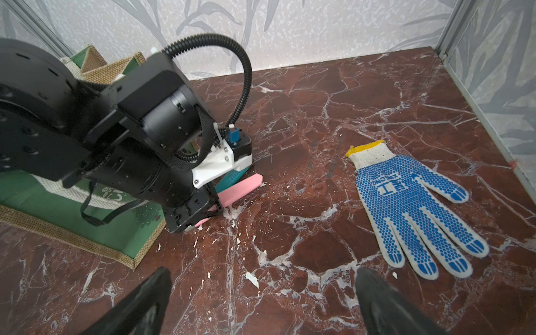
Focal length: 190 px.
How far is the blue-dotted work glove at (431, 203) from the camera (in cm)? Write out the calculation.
Actual span ~ 15.2 cm
Edges: (371, 226), (466, 190)
Span in pixels = sqrt((466 - 371)**2 + (226 - 190)**2) = 102 px
Depth = focal length * actual span / span in pixels = 190 * 15.2 / 102 = 28.3 cm
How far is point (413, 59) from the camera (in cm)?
48.3
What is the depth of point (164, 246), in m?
0.357
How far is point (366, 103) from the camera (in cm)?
43.7
